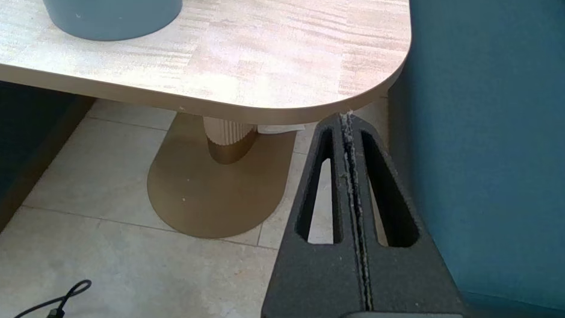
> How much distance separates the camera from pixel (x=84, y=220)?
Around 1034 mm.
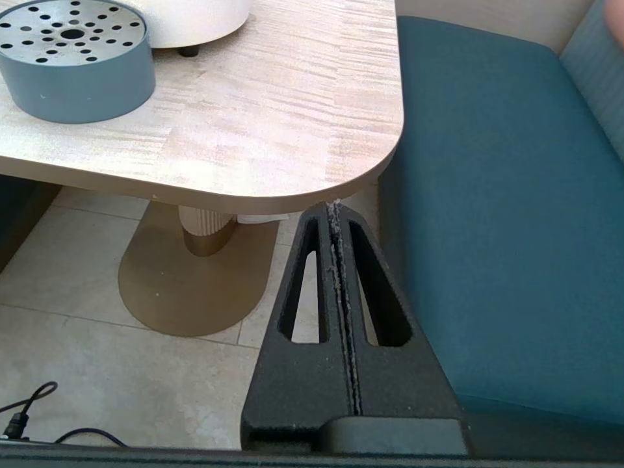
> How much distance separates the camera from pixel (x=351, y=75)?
Around 440 mm.
